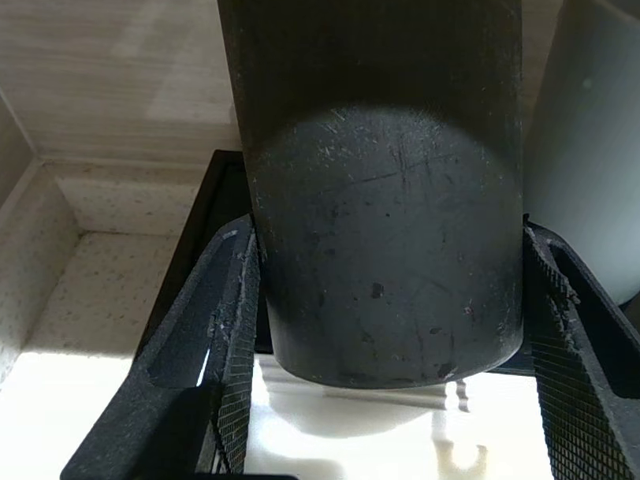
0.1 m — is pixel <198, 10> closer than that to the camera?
No
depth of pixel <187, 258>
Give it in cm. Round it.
About 21 cm.
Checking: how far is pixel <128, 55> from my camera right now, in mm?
It's roughly 235 mm from the lens.
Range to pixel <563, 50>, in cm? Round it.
14 cm, roughly.
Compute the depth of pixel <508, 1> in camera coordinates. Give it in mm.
Pixel <508, 1> sits about 91 mm away.
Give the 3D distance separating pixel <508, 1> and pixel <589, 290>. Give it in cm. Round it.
That's roughly 6 cm.
